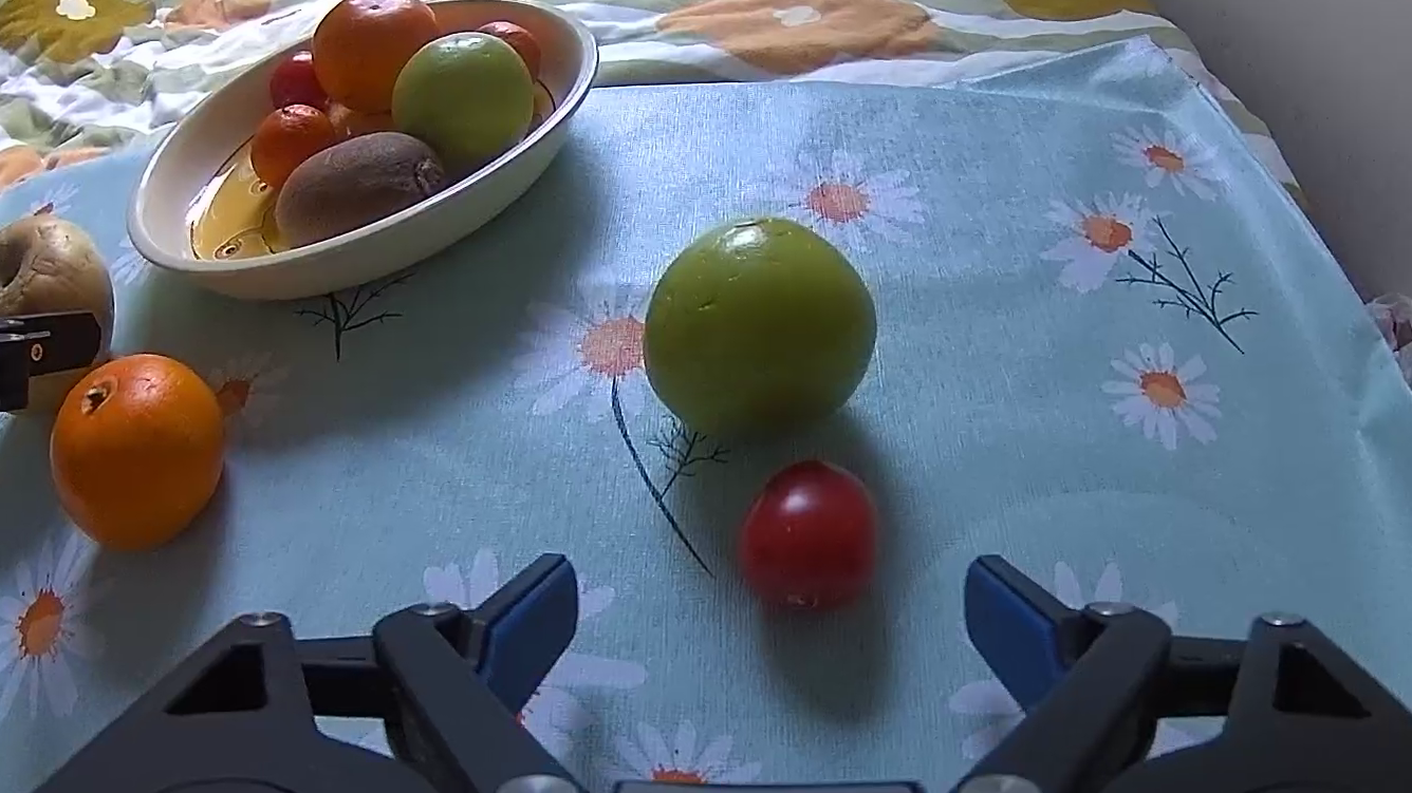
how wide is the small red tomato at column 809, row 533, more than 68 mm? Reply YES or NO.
NO

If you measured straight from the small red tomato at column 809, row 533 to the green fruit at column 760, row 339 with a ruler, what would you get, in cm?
Around 4.4 cm.

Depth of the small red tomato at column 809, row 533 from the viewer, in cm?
Somewhere near 16.2 cm.

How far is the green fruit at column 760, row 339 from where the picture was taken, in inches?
Close to 6.9 in.

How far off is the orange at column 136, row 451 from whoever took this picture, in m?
0.154 m from the camera.

